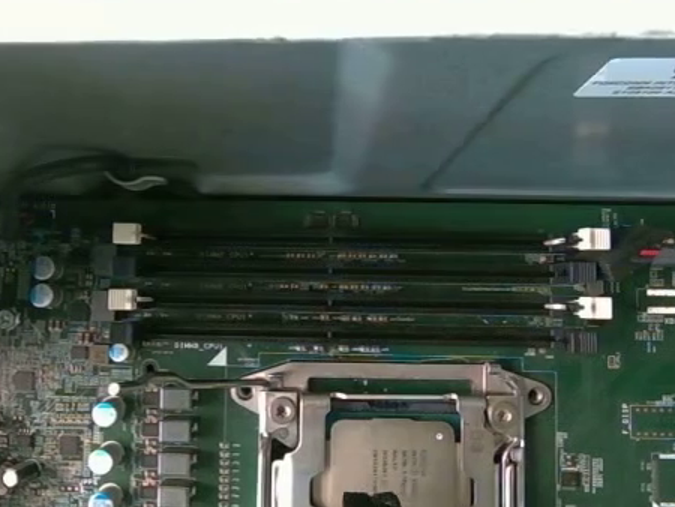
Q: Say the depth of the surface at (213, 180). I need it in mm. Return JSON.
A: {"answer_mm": 193}
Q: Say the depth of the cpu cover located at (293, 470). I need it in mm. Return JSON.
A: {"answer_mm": 184}
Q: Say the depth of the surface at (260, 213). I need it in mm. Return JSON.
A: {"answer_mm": 198}
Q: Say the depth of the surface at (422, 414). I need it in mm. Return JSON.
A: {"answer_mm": 190}
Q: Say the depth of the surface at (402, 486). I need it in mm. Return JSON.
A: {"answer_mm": 186}
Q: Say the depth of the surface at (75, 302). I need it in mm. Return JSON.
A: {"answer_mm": 194}
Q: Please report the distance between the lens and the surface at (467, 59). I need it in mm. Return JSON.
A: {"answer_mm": 87}
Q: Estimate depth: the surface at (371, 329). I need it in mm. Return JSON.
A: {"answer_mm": 195}
